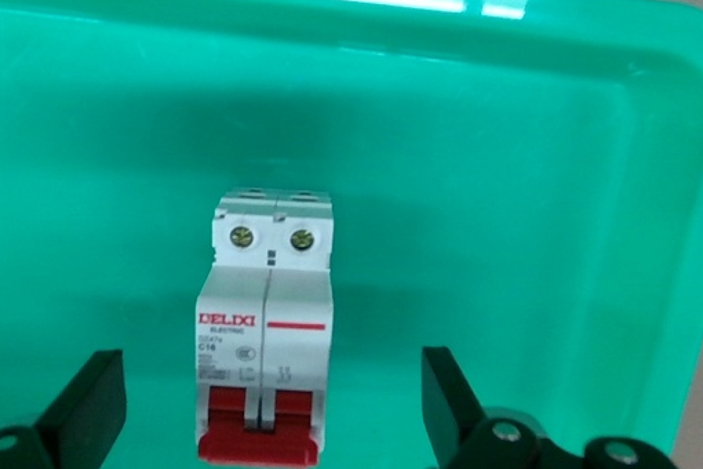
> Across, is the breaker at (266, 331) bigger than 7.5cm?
no
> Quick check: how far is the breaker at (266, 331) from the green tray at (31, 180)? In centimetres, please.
11cm
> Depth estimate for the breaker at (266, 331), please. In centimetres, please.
14cm
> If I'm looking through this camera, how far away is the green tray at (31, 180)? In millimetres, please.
199mm
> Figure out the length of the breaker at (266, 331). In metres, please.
0.08m
